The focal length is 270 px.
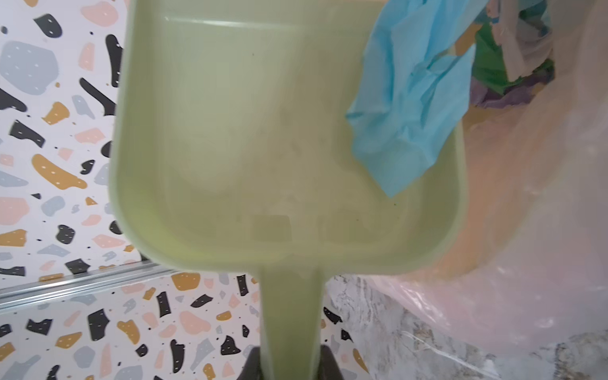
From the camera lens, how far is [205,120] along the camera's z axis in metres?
0.111

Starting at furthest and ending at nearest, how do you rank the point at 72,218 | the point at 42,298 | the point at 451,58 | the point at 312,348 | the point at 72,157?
1. the point at 42,298
2. the point at 72,218
3. the point at 72,157
4. the point at 451,58
5. the point at 312,348

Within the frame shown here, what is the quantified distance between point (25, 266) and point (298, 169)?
2.109 ft

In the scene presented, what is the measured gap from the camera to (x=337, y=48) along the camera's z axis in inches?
4.72

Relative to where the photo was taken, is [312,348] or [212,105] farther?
[212,105]

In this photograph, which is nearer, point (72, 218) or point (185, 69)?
point (185, 69)

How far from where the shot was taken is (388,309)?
0.480 meters

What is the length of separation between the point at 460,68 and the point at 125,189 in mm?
124

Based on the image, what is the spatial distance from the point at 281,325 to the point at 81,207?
52.8 centimetres

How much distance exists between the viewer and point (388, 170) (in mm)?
110

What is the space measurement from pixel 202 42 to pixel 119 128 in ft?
0.172

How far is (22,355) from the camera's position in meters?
0.437

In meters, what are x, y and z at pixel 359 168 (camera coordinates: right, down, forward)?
(0.022, -0.007, 0.113)

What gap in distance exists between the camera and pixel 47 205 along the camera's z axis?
1.360 ft

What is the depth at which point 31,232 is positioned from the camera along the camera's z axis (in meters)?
0.430

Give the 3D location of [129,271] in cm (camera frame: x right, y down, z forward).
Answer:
(-39.4, 17.1, 56.9)

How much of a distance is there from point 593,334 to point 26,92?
2.194ft

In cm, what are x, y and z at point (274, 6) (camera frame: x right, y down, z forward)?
(-1.3, -7.3, 12.0)

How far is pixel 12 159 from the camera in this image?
0.356 metres

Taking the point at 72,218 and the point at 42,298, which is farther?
the point at 42,298

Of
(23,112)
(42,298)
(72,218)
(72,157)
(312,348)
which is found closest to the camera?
(312,348)

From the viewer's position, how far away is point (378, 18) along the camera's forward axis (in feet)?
0.374

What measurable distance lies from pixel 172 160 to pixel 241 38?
5.7 cm
